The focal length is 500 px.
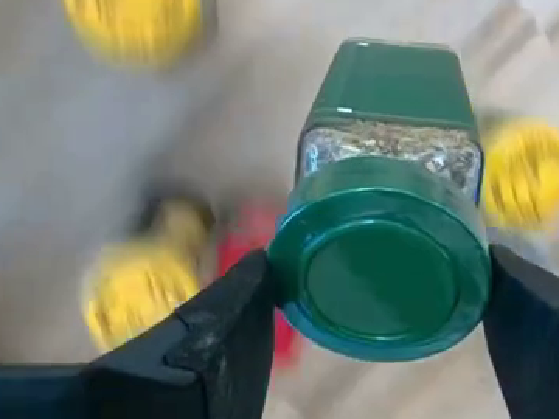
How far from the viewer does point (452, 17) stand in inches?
11.55

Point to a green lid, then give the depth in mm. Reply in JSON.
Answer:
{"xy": [387, 183], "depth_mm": 87}

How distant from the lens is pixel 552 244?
13.85 inches

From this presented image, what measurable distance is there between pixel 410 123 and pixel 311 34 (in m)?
0.202

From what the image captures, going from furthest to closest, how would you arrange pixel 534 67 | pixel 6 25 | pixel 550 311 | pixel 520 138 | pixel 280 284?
pixel 534 67 > pixel 6 25 > pixel 520 138 > pixel 280 284 > pixel 550 311

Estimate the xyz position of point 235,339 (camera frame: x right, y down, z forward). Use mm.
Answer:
(-6, 19, 76)

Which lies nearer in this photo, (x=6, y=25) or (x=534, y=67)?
(x=6, y=25)

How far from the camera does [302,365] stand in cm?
36.9

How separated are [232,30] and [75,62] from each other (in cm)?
9.0

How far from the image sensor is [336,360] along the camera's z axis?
1.215 feet

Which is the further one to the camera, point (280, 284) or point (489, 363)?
point (489, 363)

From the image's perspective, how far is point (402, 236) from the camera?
87 mm

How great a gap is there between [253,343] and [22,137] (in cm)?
26.8

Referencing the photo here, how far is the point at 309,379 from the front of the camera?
374 mm

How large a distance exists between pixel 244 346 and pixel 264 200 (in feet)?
0.804

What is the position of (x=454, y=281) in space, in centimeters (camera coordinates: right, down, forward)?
(3.1, 1.3, 8.8)

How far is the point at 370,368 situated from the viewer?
1.230ft

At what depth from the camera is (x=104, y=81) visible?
11.62 inches
